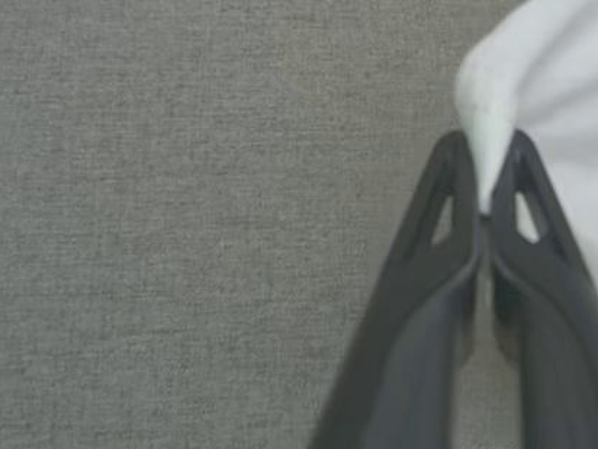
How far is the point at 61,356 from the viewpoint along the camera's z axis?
0.213 metres

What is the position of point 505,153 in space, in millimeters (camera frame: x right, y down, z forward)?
(27, -9, 93)

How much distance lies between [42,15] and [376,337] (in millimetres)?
204

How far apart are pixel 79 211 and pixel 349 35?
95 millimetres

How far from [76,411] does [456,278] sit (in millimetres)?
157

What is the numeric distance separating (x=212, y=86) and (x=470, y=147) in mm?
144

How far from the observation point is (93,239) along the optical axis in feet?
0.718

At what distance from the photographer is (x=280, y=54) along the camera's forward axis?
0.748ft

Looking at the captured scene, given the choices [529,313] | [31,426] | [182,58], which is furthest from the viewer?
[182,58]

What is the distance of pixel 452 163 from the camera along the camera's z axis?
0.311 feet

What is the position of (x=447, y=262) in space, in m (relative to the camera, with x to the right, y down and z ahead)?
(0.016, 0.004, 0.079)

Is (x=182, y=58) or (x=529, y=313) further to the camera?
(x=182, y=58)

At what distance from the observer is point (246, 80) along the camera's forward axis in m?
0.226

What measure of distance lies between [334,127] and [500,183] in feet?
0.443

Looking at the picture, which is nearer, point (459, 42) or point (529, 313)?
point (529, 313)

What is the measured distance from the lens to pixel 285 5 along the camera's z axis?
0.762 ft

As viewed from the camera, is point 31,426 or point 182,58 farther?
point 182,58

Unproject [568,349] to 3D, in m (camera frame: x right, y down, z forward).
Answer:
(0.026, 0.012, 0.068)

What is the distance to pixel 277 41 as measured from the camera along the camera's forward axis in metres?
0.229

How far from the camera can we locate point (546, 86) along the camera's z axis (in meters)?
0.112

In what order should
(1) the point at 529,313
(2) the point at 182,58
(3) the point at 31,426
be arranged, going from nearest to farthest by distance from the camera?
(1) the point at 529,313, (3) the point at 31,426, (2) the point at 182,58

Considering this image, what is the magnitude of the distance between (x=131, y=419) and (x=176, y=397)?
0.012 meters

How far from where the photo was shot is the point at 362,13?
0.229 meters
